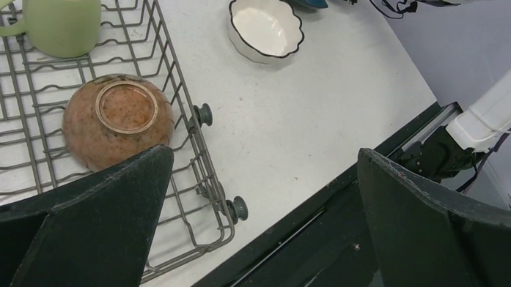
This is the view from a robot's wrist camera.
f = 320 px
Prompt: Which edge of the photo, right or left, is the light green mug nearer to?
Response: left

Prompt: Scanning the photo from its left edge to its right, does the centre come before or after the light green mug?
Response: after

